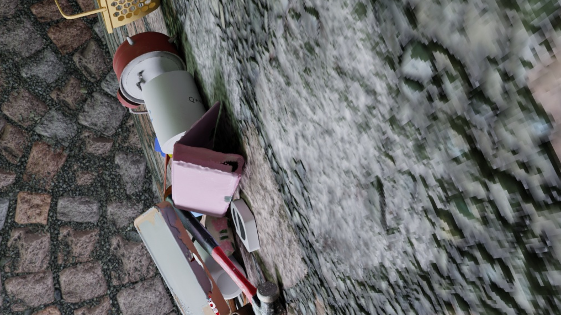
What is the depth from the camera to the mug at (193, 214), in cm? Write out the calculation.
Edge pixels: (163, 189), (199, 222)
Actual span across the view ≈ 11.0 cm
Apparent span = √((199 − 163)² + (222 − 189)²) = 49 px
Focal length ≈ 510 px
Distance = focal length × actual span / apparent span = 510 × 11.0 / 49 = 114.5 cm
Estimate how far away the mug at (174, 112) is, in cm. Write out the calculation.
Edge pixels: (145, 83), (172, 153)
Actual span across the view ≈ 11.7 cm
Apparent span = √((172 − 145)² + (153 − 83)²) = 75 px
Distance = focal length × actual span / apparent span = 510 × 11.7 / 75 = 79.6 cm
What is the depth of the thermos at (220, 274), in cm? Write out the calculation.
Edge pixels: (194, 240), (228, 300)
Actual span across the view ≈ 13.2 cm
Apparent span = √((228 − 194)² + (300 − 240)²) = 69 px
Distance = focal length × actual span / apparent span = 510 × 13.2 / 69 = 97.6 cm
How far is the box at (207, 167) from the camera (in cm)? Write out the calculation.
Edge pixels: (220, 102), (196, 212)
Actual span across the view ≈ 16.3 cm
Apparent span = √((220 − 196)² + (212 − 102)²) = 113 px
Distance = focal length × actual span / apparent span = 510 × 16.3 / 113 = 73.6 cm
